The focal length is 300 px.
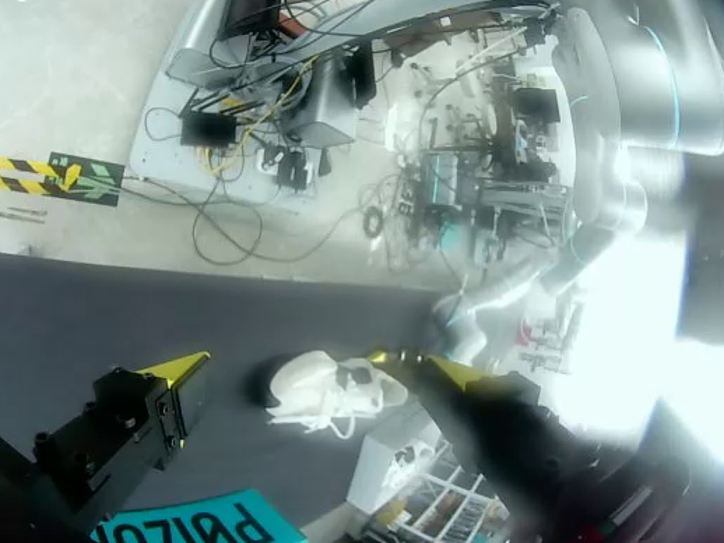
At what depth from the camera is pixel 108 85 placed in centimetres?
55.5

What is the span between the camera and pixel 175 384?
0.071 meters

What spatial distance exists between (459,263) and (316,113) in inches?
68.06

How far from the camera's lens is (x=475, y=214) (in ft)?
7.105

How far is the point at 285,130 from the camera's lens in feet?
3.471

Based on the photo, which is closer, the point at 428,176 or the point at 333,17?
the point at 333,17

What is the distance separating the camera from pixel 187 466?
316 millimetres

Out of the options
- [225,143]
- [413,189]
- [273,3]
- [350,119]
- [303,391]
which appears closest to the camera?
[303,391]

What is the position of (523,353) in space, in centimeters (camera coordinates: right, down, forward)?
(113.2, 57.6, 177.3)

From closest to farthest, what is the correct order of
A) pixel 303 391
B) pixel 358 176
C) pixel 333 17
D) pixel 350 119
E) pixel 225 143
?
pixel 303 391 < pixel 333 17 < pixel 225 143 < pixel 350 119 < pixel 358 176

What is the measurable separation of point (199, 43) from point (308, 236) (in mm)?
1010

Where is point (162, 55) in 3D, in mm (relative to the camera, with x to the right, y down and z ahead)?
(-699, -793, 670)

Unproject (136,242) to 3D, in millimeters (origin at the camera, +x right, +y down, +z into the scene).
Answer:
(-772, -92, 797)

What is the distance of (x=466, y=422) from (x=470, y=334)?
695 mm

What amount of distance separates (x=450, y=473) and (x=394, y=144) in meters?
4.570

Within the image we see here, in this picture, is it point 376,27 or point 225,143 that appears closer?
point 376,27

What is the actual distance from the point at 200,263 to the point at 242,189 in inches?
13.01

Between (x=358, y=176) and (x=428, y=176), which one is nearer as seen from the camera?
(x=358, y=176)

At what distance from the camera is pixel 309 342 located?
47.8 centimetres

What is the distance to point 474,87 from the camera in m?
1.884

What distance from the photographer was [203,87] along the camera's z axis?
0.738m

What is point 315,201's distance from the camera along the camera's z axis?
1423 millimetres

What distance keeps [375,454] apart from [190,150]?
109.3cm
